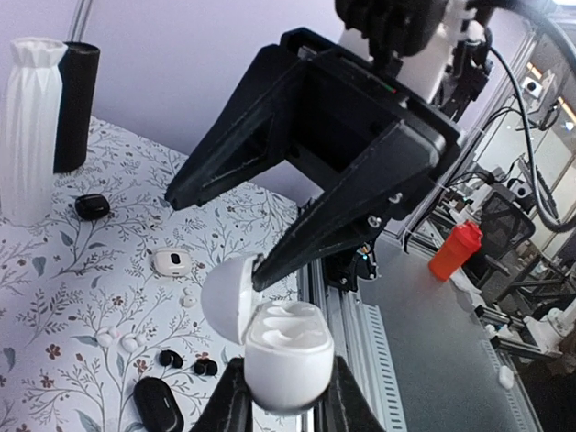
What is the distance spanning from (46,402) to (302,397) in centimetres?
28.8

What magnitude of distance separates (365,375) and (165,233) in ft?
1.21

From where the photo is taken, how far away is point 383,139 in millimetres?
108

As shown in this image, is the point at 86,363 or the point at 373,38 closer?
the point at 373,38

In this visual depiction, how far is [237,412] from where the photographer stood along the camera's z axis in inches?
2.60

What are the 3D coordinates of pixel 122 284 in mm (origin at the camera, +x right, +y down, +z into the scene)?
(-207, 87, 349)

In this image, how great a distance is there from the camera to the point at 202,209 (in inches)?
21.93

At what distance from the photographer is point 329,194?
10.5 centimetres

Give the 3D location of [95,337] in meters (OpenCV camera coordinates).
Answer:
(-0.206, 0.132, 0.276)

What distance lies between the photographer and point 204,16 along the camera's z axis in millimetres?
578

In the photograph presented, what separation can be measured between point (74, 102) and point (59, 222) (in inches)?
7.35

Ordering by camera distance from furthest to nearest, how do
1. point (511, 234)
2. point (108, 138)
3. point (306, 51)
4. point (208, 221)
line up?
point (511, 234)
point (108, 138)
point (208, 221)
point (306, 51)

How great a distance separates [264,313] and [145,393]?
239mm

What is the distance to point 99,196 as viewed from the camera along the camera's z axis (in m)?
0.42

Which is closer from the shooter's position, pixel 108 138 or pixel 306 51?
pixel 306 51

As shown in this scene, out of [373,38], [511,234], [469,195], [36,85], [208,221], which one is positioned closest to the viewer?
[373,38]

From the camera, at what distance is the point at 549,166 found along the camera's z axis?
3.25 m

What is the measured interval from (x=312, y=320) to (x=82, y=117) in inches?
20.12

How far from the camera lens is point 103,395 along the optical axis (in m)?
0.23

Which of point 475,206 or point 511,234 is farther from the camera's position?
point 511,234

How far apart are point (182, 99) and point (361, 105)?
664 mm

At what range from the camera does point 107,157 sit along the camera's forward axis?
1.778ft

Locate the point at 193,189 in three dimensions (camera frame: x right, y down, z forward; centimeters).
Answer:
(-3.6, -1.0, 11.4)
